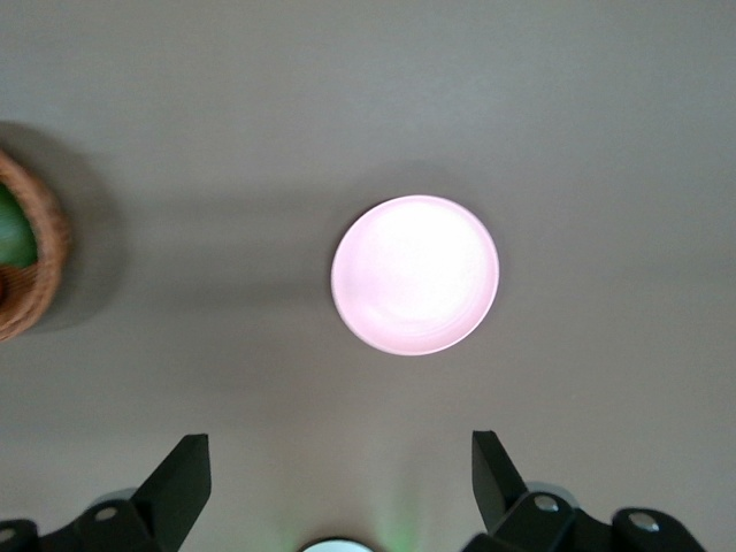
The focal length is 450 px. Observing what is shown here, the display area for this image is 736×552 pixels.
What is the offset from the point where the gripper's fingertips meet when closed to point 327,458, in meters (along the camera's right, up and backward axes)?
(-0.050, -0.193, -0.459)

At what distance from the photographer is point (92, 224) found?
520 mm

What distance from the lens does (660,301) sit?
567 mm

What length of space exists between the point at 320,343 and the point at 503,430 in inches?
11.16

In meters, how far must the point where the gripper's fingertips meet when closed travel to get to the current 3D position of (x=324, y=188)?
0.389

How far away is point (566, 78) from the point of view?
0.487m

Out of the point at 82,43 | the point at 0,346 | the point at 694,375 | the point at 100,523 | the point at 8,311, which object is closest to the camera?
the point at 100,523

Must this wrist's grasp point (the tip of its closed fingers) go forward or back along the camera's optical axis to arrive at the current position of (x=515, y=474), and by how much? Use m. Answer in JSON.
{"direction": "back", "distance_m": 0.045}

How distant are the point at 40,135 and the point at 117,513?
539 mm

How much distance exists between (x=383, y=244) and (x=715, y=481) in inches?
24.11

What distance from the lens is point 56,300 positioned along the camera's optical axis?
54.6 cm

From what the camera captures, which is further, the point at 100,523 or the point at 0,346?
the point at 0,346

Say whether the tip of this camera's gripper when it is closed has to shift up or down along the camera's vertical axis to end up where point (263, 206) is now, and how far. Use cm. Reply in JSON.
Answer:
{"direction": "up", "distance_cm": 14.3}

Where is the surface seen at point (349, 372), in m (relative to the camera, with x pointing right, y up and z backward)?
(-0.029, -0.123, -0.584)

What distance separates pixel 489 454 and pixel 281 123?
1.470 feet

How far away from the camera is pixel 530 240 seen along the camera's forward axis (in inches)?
21.23

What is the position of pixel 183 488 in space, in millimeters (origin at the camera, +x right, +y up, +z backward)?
(-54, -61, -128)

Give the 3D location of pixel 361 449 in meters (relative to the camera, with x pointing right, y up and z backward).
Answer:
(-0.013, -0.239, -0.619)

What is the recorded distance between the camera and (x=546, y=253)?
0.544 metres

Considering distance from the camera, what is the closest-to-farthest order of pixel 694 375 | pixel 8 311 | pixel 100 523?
1. pixel 100 523
2. pixel 8 311
3. pixel 694 375

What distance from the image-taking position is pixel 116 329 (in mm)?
559

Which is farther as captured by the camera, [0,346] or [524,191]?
[0,346]

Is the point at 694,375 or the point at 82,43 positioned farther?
the point at 694,375

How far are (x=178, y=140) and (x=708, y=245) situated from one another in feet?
2.120

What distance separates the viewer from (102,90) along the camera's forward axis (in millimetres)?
479

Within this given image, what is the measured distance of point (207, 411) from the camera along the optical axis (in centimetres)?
59.6

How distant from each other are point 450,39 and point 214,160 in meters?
0.291
